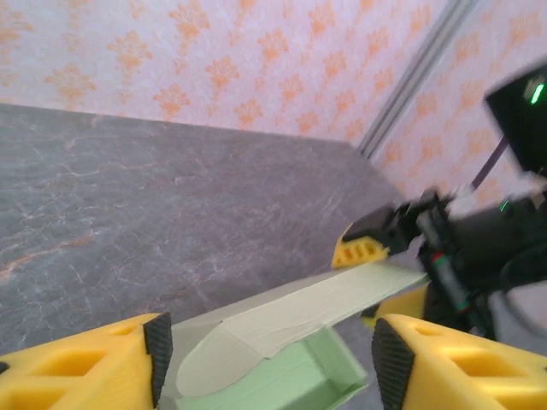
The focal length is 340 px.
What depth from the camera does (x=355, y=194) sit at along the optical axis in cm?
61.8

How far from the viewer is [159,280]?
12.74 inches

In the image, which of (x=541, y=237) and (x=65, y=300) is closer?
(x=541, y=237)

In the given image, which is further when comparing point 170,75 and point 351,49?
point 351,49

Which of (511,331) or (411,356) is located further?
(511,331)

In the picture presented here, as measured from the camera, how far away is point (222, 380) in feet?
0.507

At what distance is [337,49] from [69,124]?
1.518ft

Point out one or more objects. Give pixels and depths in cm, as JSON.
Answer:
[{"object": "box", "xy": [291, 333], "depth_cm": 17.0}]

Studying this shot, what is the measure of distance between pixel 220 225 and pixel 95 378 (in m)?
0.357

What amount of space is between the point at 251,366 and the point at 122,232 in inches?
9.67

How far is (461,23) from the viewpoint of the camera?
0.647m

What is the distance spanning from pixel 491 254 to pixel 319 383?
0.188 m

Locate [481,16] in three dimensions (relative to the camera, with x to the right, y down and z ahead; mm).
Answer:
(395, -352, 619)

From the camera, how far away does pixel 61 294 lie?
10.93 inches

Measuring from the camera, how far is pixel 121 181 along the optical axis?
0.408 m

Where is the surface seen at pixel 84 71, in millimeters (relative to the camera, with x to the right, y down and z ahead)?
(-255, -185, 458)

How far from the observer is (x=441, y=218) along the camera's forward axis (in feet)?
0.736

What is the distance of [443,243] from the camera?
222 millimetres
